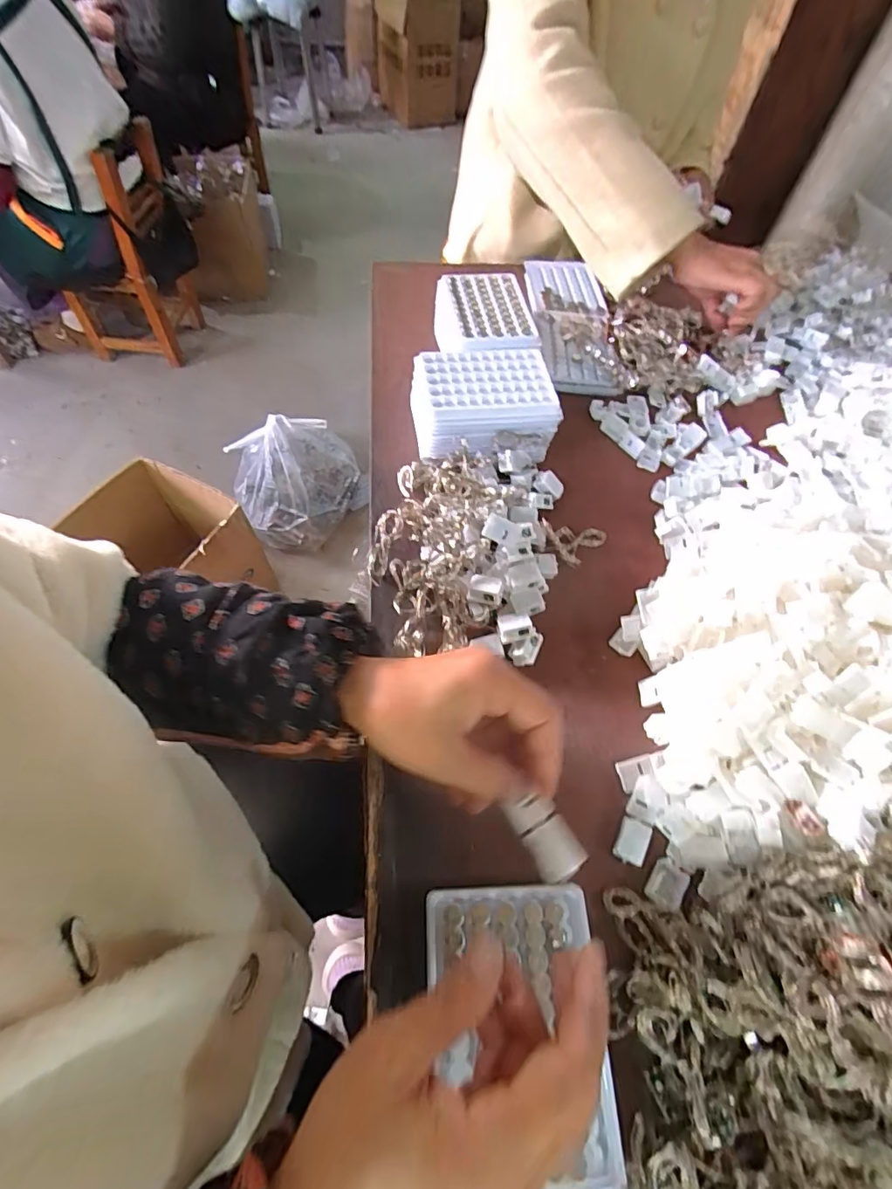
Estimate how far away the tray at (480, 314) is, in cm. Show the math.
Edges: (433, 328), (537, 329)
Physical size ≈ 11.8 cm
Size in pixels = √((537 − 433)² + (329 − 328)²) = 104 px
Focal length ≈ 500 px
Depth = focal length × physical size / size in pixels = 500 × 11.8 / 104 = 56.7 cm
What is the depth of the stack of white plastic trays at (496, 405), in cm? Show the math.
Edges: (410, 408), (561, 409)
Physical size ≈ 15.2 cm
Size in pixels = √((561 − 410)² + (409 − 408)²) = 151 px
Depth = focal length × physical size / size in pixels = 500 × 15.2 / 151 = 50.3 cm
